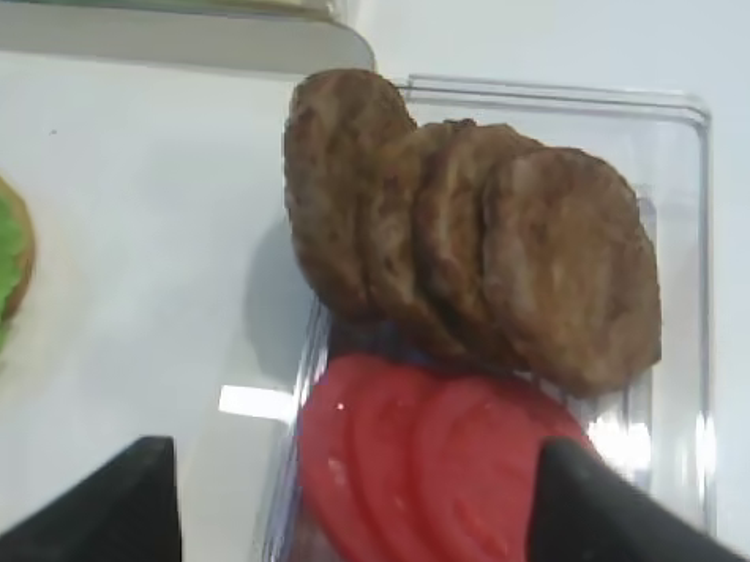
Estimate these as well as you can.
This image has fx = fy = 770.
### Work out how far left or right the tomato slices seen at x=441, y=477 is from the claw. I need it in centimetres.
right: 2.7cm

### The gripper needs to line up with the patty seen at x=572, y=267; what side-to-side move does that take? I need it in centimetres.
right: 7.6cm

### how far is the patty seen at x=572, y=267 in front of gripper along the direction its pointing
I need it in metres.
approx. 0.153m

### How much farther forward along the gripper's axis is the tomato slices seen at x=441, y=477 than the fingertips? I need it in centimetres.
approx. 10.4cm

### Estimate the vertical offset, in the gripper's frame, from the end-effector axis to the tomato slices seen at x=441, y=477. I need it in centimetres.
down: 6.2cm

